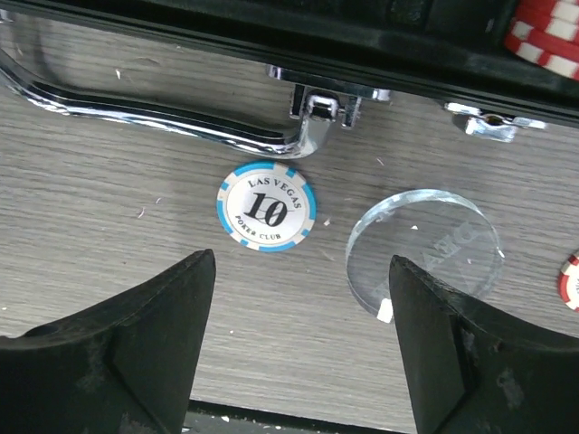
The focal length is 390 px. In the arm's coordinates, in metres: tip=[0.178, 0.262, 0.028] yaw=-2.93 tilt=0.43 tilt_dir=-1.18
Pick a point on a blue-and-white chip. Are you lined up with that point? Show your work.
Blue-and-white chip: pixel (266, 199)
Spot straight below the gripper: (303, 241)
Gap right in the picture ≈ -0.014 m
Gap up in the picture ≈ 0.018 m
Picture right, in the arm's axes = (cos(yaw), sin(yaw)) = (cos(-2.93), sin(-2.93)) = (-0.978, -0.210)
Picture up, in the arm's axes = (-sin(yaw), cos(yaw)) = (0.210, -0.978)
Move = gap right * picture right + gap up * picture up = -0.014 * (-0.978, -0.210) + 0.018 * (0.210, -0.978) = (0.017, -0.015) m
Target = tip + move = (0.178, 0.262) + (0.017, -0.015) = (0.195, 0.247) m
Distance to move = sqrt(0.017^2 + (-0.015)^2) = 0.023 m
Lined up (within 0.02 m)? 0.023 >= 0.02, so no
